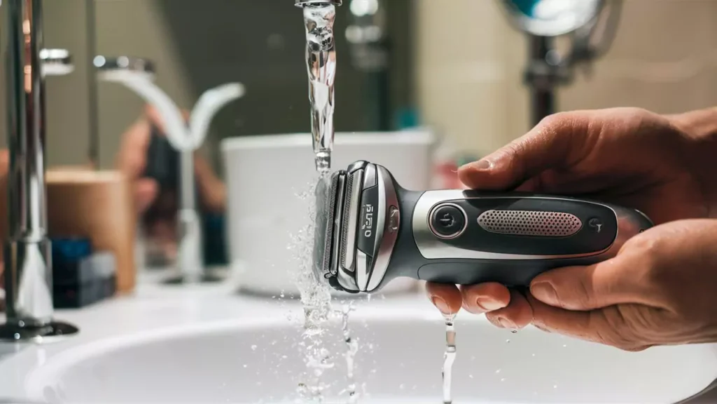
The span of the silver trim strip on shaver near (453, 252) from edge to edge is 1.2 inches.
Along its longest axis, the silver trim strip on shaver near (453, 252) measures 4.1 inches.
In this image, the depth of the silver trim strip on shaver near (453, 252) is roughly 19.0 inches.
